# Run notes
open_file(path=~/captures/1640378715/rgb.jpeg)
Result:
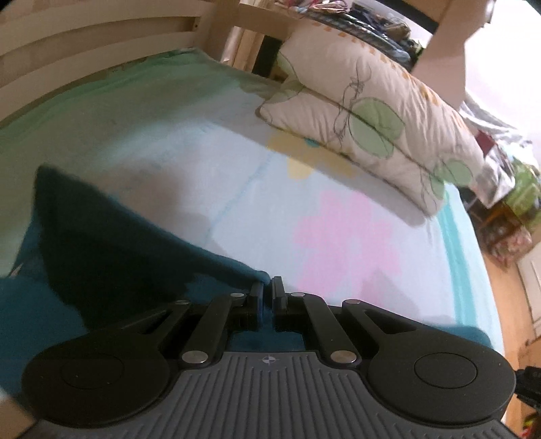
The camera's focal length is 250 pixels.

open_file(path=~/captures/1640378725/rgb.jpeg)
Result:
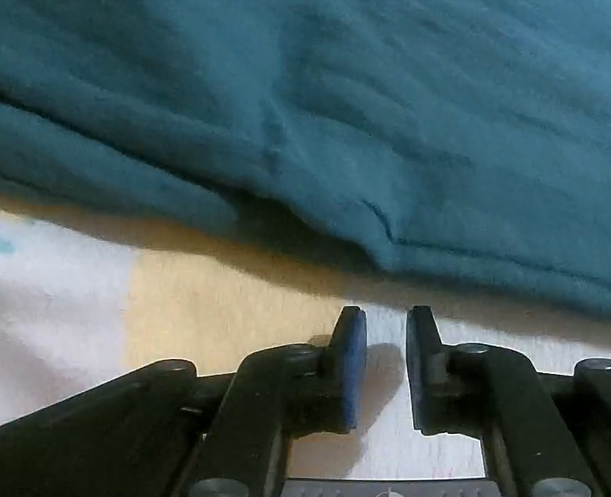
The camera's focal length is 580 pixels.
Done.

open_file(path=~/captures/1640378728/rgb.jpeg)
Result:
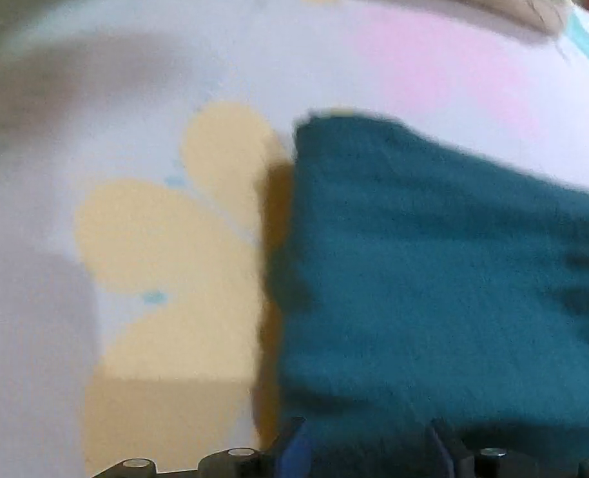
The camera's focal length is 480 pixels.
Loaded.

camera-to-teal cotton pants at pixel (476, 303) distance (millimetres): 220
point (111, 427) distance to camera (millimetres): 184
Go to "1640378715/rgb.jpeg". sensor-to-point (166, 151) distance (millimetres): 381
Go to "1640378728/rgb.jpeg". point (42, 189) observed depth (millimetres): 276
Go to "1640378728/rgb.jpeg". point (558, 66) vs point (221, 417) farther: point (558, 66)
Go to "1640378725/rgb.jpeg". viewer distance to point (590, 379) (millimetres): 85
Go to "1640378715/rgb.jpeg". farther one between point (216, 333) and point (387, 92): point (387, 92)
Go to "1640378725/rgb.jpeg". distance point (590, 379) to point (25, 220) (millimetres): 186
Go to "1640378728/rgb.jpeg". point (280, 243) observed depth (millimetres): 267
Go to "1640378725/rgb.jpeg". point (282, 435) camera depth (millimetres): 80
